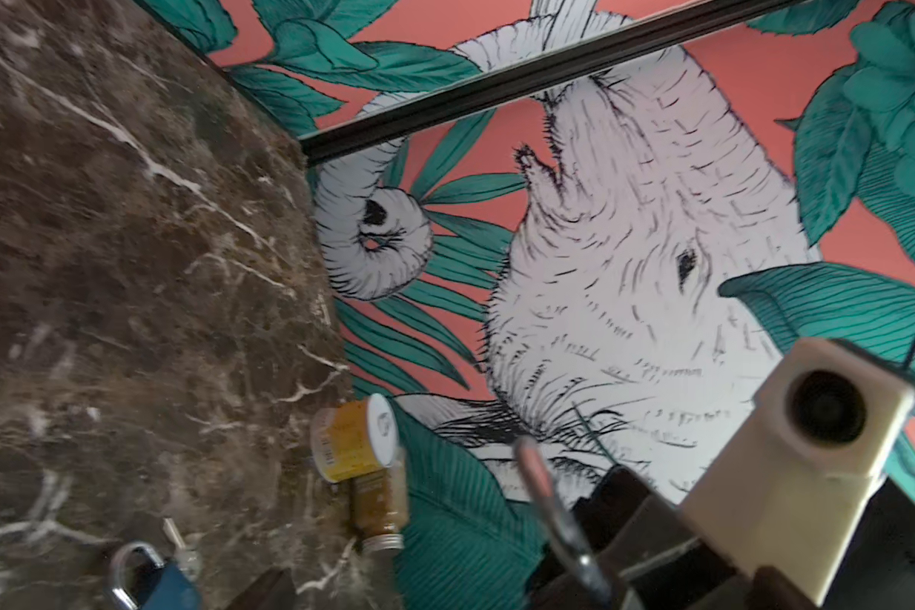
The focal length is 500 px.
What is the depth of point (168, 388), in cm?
34.5
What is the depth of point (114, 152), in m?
0.353
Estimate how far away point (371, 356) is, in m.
0.732
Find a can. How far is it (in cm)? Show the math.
Position in the image: (354, 431)
Endpoints: (344, 405), (364, 473)
Span in the image = √((364 - 344)² + (473 - 405)²) = 71 px
Actual span ≈ 6.9 cm
Depth = focal length × actual span / span in the image = 500 × 6.9 / 71 = 48.6 cm
